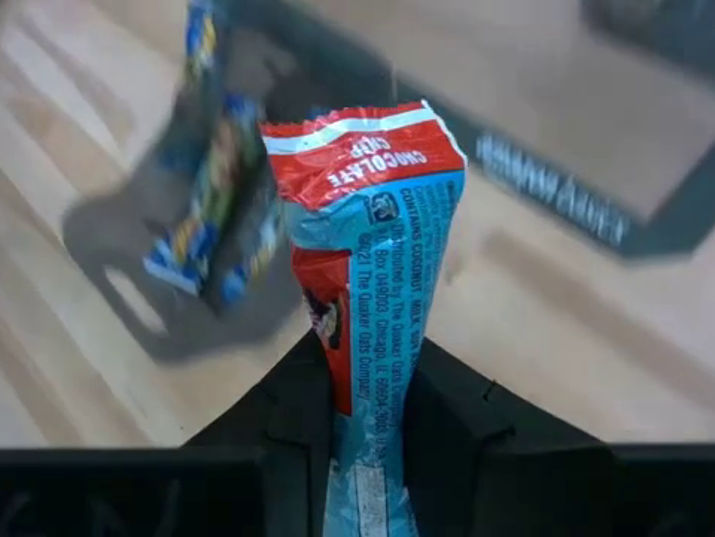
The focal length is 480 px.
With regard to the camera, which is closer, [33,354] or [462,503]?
[462,503]

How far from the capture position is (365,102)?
315 millimetres

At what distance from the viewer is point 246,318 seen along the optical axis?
1.028 feet

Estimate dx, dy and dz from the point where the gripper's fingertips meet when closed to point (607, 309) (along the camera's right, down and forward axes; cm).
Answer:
(12.5, 0.3, 14.7)

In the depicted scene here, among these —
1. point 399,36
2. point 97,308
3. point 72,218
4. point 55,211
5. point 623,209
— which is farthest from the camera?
point 55,211

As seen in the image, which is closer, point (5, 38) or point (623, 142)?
point (623, 142)

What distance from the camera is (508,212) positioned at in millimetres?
280

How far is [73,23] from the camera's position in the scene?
43.6 cm

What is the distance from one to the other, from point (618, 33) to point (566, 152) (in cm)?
6.9

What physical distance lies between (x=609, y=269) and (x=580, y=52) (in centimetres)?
12.3

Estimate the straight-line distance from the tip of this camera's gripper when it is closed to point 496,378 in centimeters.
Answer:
18.1

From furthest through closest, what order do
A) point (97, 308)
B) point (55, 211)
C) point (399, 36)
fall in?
1. point (55, 211)
2. point (97, 308)
3. point (399, 36)

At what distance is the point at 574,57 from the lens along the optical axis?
0.280m

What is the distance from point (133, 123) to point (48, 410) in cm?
24.8

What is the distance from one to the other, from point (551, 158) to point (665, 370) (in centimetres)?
12.2

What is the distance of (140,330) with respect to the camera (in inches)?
10.46

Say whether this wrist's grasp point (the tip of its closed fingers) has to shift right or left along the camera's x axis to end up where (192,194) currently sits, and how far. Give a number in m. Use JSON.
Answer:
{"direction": "left", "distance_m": 0.115}

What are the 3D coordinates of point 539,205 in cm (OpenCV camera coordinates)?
(10.0, -3.5, 27.5)

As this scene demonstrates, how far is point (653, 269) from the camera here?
253 mm

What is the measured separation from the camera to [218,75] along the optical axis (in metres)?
0.349

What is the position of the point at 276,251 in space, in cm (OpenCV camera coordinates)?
(-5.0, -1.0, 29.3)

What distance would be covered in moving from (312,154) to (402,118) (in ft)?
0.062

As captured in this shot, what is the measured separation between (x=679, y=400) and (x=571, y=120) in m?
0.153

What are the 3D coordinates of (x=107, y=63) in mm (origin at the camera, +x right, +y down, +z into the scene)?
(-222, -182, 411)

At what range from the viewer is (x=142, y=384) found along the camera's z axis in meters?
0.350

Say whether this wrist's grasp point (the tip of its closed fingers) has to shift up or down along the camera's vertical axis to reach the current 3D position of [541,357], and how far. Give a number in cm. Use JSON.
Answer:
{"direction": "down", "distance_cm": 2.9}

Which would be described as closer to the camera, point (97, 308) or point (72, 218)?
point (72, 218)
